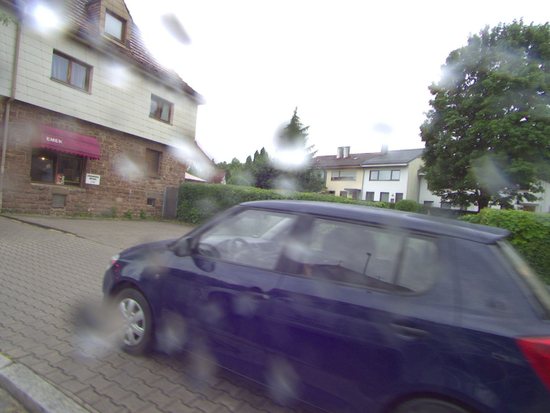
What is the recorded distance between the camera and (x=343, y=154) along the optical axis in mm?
51979

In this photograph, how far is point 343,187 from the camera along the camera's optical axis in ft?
153

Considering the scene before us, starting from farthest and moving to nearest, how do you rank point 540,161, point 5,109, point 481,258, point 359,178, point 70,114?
point 359,178 > point 540,161 > point 70,114 > point 5,109 > point 481,258

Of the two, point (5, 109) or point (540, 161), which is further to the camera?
point (540, 161)

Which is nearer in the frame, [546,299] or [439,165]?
[546,299]

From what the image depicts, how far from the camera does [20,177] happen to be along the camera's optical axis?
1178 centimetres

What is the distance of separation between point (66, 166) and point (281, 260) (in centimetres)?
2005

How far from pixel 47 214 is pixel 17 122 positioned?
3.28 m

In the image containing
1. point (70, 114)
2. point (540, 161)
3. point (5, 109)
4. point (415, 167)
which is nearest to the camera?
point (5, 109)

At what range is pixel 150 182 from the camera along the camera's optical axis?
56.1 ft

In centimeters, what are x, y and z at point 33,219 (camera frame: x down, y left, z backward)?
(41, 774, -1066)

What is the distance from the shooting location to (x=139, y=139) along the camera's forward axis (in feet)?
53.4

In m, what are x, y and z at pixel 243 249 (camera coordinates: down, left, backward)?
(0.38, 0.29, -3.13)

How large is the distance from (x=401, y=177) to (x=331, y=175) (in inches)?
406

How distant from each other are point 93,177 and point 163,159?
4041 mm

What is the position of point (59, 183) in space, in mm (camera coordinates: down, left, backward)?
(-895, 8600, -13348)

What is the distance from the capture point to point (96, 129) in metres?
14.3

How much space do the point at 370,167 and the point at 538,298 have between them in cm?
4409

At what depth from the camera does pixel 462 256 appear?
1823mm

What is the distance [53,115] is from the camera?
12.7 m

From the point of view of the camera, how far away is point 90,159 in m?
14.1

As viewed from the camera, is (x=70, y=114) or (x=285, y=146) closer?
(x=70, y=114)

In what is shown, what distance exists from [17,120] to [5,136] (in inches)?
28.1
